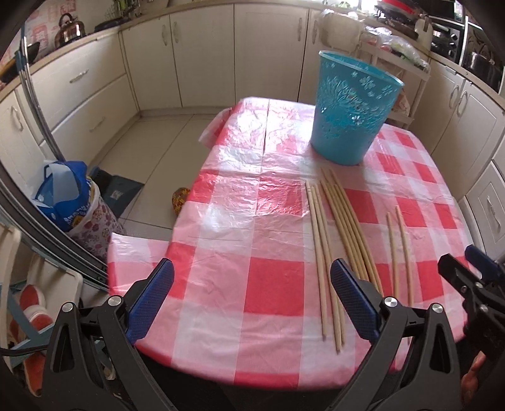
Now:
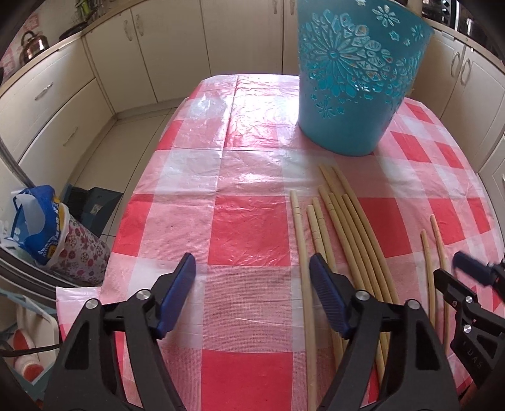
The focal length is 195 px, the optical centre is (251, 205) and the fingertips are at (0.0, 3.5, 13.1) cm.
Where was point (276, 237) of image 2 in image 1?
[294, 201]
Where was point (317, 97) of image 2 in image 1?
[324, 126]
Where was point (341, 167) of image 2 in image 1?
[335, 170]
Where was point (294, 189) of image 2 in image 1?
[305, 178]
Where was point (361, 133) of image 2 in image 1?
[350, 151]
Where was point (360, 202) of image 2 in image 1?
[345, 191]
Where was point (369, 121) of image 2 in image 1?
[355, 144]
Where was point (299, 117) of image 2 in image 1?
[311, 137]
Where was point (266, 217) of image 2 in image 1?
[289, 190]
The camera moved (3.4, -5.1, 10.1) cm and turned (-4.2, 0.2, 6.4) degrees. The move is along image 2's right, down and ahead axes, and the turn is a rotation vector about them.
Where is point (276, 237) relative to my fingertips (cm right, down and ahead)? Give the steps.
Same point in image 1: (294, 201)
Lens distortion: small
Corrected for the turn = (294, 201) rotated by (4.2, -0.2, -6.4) degrees = (292, 182)
Disparity in y = 182 − 237 = -55 px
Pixels from centre = 182 − 205 = -23 px
Depth = (focal length × move down − pixels from centre × move ahead) ÷ disparity = (195 × (-5.1) − (-23) × 10.1) ÷ (-55) = (-994.5 − (-232.3)) ÷ (-55) = -762.2 ÷ (-55) = 13.9 cm
Right of the camera = (x − centre x) × depth ÷ focal length = (276 − 251) × 13.9 ÷ 195 = 1.8 cm
Down from the camera = (y − centre y) × depth ÷ focal length = (237 − 205) × 13.9 ÷ 195 = 2.3 cm
From the fingertips = (right, down, depth) − fingertips = (1.8, 2.3, 13.9) − (0.0, 3.5, 13.1) = (1.8, -1.2, 0.8) cm
Between the fingers? maybe
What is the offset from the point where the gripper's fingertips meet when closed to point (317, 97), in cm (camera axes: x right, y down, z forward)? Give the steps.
Same point in image 1: (324, 126)
Lens distortion: too large to triangulate
Depth ≈ 14.6 cm
Right of the camera ≈ 5.8 cm
Down from the camera ≈ -9.5 cm
From the fingertips = (right, down, depth) − fingertips = (5.8, -9.5, 14.6) − (0.0, 3.5, 13.1) = (5.8, -13.0, 1.5) cm
Between the fingers? no
